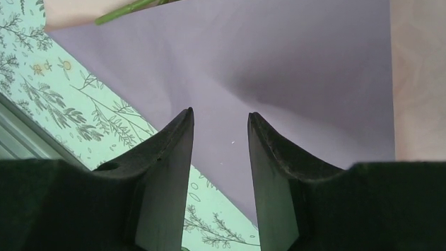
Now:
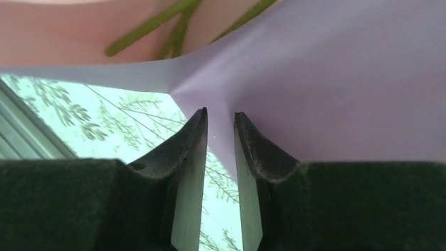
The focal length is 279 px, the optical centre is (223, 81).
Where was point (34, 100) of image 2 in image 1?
[28, 104]
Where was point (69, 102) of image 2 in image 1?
[64, 106]
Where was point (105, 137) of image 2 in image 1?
[101, 137]
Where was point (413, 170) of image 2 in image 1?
on the gripper
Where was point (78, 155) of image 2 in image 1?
[75, 154]
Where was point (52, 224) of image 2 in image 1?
on the gripper
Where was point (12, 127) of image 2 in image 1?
[5, 130]
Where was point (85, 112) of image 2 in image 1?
[81, 114]
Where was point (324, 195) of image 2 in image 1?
on the gripper
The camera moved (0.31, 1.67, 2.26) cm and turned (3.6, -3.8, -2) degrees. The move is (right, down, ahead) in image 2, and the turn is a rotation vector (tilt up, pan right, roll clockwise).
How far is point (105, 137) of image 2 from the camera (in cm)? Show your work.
In image 1: (101, 137)
Lens distortion: small
Corrected for the turn = (101, 137) rotated by (-3.6, 3.8, 2) degrees = (119, 150)
Parallax in x = 119 - 105 = 14 px
Pixels from centre = 119 - 223 = -104 px
Depth = (focal length · move right - pixels from centre · move ahead) / parallax = (279 · 0.31 - (-104) · 2.26) / 14 = (86.49 - (-235.04)) / 14 = 321.53 / 14 = 23.0 cm
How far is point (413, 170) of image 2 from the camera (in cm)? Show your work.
In image 1: it moves with the camera, so can't triangulate
Depth ≈ 3.4 cm
